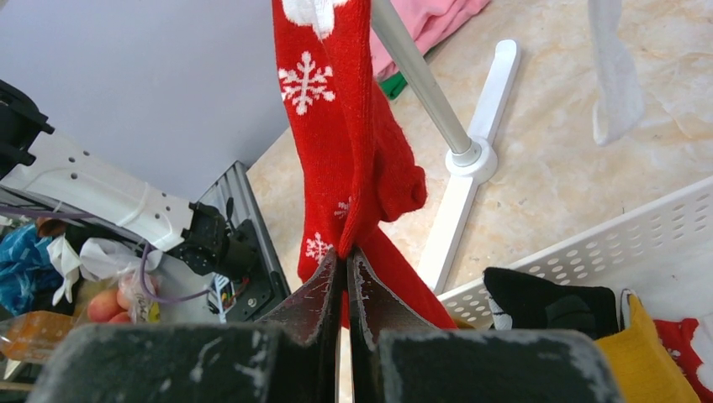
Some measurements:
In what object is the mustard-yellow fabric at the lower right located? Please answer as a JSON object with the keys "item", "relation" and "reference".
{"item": "mustard-yellow fabric", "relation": "in", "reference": "white perforated basket"}
What is the depth value of the surface at [592, 157]?
roughly 0.375 metres
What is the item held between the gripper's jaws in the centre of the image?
A red sock with white snowflakes
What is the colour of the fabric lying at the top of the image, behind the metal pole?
Pink
